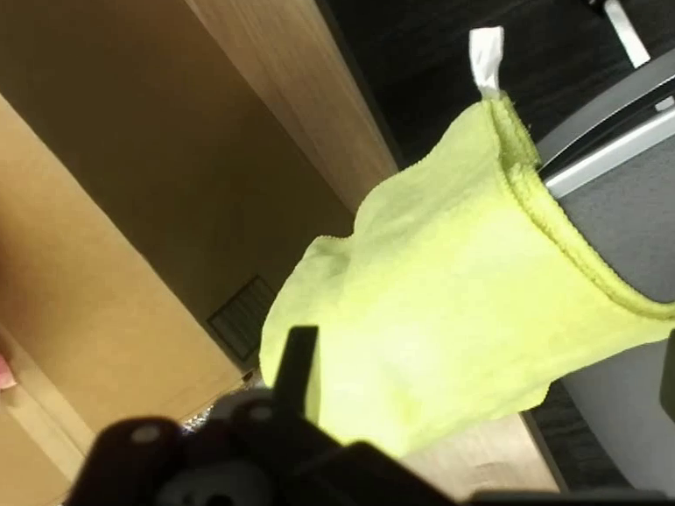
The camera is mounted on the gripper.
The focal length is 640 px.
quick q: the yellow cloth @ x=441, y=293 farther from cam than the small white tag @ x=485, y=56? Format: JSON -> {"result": false}
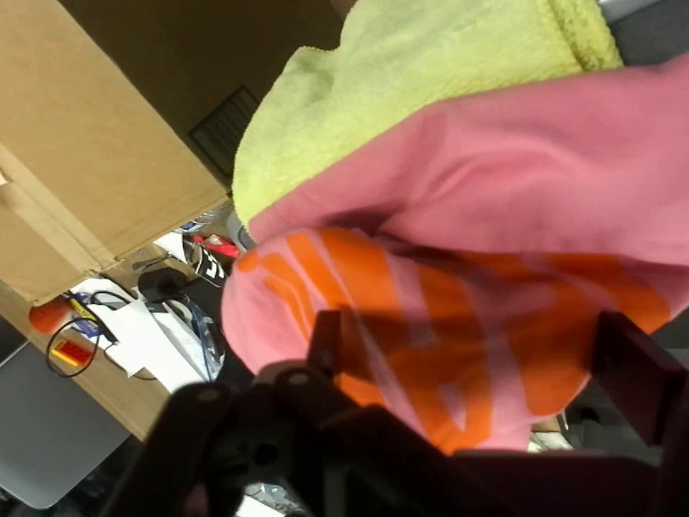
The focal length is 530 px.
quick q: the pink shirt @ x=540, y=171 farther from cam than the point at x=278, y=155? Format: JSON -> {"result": false}
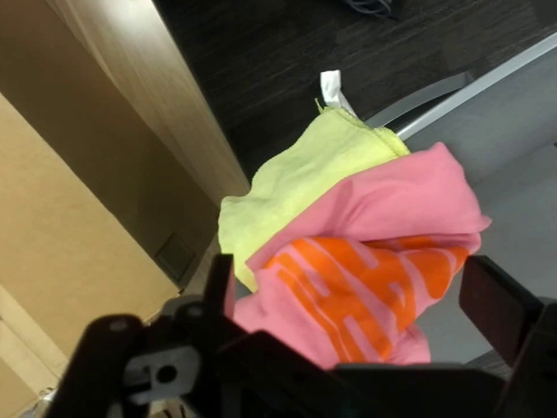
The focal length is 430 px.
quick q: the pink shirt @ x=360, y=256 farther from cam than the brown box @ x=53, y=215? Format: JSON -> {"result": false}
